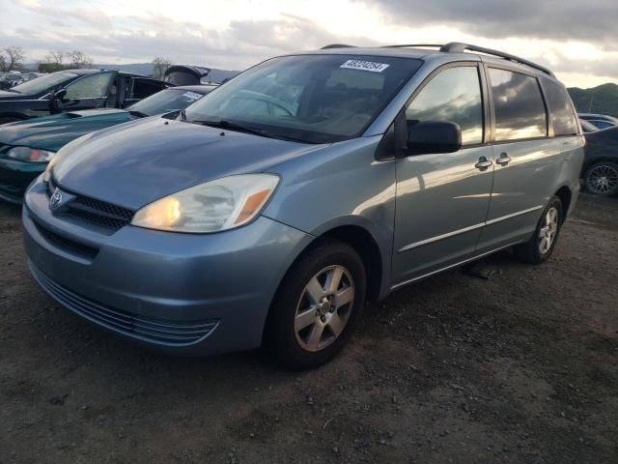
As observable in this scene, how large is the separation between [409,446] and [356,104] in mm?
1828

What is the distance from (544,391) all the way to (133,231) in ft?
7.41

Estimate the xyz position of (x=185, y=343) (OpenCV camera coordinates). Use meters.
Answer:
(-0.53, 0.48, 2.29)

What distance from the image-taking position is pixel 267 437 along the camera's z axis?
2.27m

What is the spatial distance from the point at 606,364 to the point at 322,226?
2.07 metres

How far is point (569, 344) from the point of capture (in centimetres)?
346

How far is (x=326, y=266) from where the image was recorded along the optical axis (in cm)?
261

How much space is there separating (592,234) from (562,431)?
484 centimetres

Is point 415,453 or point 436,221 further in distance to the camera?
point 436,221

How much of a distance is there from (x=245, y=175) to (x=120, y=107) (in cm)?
578

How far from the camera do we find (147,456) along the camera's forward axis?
209 centimetres

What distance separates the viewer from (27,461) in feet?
6.60

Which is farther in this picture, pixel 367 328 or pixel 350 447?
pixel 367 328

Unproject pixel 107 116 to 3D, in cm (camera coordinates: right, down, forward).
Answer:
(-220, -126, 584)

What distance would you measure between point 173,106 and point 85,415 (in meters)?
4.61

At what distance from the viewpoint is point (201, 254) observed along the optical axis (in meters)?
2.16

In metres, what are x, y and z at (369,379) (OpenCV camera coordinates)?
(0.31, 0.77, 2.78)

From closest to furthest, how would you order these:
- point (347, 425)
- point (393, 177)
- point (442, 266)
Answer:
point (347, 425), point (393, 177), point (442, 266)

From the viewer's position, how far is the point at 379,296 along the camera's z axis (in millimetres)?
3059

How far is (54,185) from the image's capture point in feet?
9.10

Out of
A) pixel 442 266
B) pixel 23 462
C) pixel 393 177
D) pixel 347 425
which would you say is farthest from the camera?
pixel 442 266

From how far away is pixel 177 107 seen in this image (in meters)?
6.30

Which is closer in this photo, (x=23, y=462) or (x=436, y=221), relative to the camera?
(x=23, y=462)
